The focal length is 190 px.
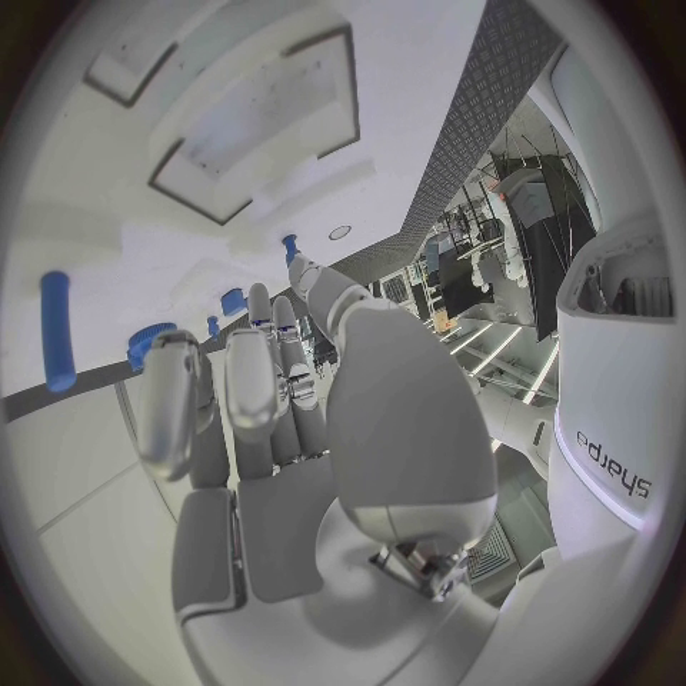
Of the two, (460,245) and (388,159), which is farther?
(460,245)

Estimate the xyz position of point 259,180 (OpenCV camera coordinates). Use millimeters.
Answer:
(-32, -54, 66)

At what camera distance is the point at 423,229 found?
0.28 meters

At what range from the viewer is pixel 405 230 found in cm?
25.8

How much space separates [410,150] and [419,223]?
17.8 centimetres

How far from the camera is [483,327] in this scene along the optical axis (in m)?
3.12

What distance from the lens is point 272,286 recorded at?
0.729 ft

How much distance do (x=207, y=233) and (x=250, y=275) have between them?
77mm

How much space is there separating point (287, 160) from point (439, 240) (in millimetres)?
2117

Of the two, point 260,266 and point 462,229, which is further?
point 462,229

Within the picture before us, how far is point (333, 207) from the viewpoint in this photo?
0.13 metres

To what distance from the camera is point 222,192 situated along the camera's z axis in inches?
2.38

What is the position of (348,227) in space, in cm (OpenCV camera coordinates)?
(1.1, -8.7, 17.0)

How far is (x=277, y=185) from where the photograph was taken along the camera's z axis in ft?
0.28

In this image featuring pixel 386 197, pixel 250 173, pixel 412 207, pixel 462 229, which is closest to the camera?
pixel 250 173

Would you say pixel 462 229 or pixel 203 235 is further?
pixel 462 229

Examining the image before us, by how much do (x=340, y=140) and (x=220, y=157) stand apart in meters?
0.05

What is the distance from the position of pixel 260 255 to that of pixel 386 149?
0.11 m

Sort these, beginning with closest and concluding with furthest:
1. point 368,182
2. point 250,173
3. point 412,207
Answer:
point 250,173
point 368,182
point 412,207

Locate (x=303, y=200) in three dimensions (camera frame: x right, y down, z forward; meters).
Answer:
(-0.020, -0.070, 0.106)

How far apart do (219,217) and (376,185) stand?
109 millimetres

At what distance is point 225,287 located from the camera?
0.17 meters

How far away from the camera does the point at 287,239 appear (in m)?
0.14
